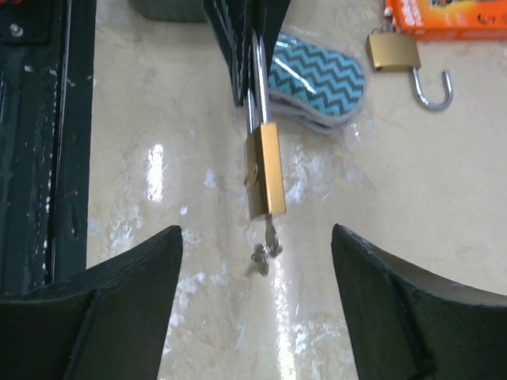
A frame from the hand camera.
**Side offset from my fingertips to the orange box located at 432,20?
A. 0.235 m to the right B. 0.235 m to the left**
A.

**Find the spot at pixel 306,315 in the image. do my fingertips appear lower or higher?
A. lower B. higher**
B.

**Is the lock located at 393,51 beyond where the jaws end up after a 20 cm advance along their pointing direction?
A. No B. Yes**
B.

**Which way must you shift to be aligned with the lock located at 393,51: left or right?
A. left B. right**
B.

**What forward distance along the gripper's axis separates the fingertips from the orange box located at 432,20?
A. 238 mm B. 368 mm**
B.

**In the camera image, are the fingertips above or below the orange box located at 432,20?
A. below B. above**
A.

